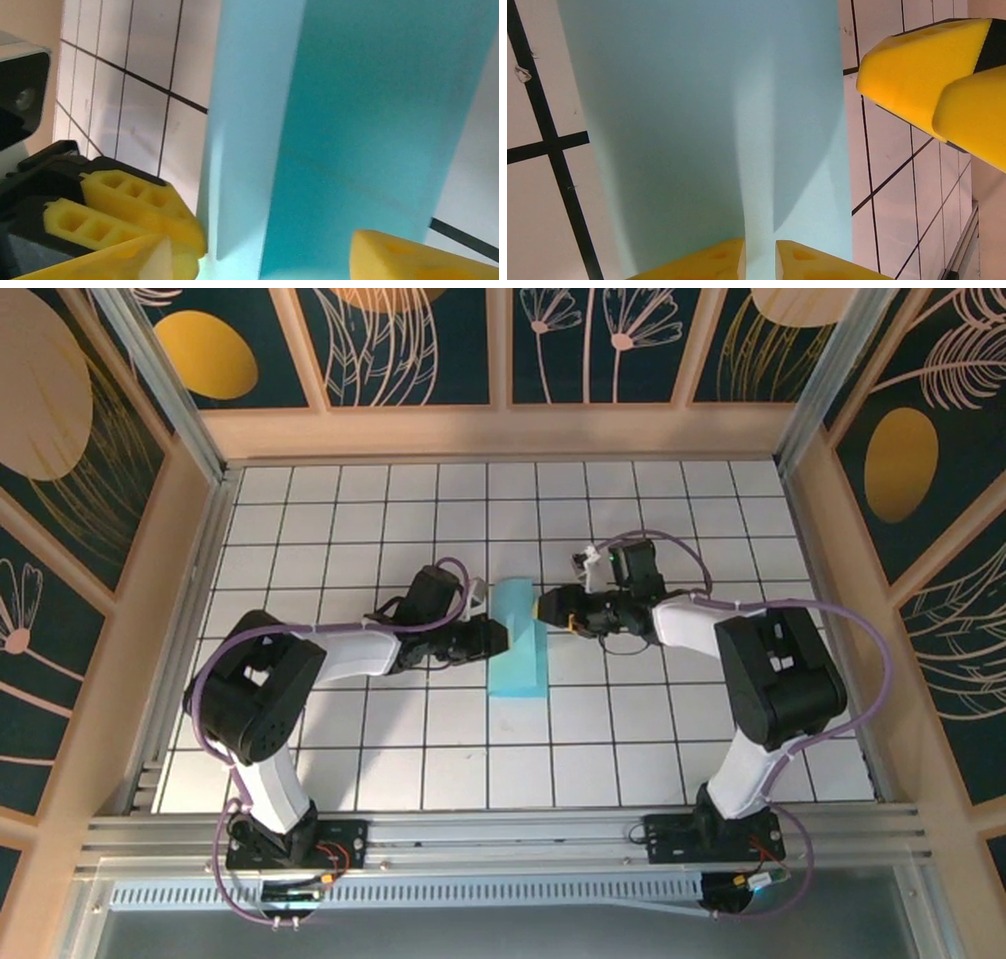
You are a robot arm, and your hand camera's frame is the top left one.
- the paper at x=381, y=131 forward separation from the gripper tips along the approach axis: 52 mm
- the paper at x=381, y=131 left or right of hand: Right
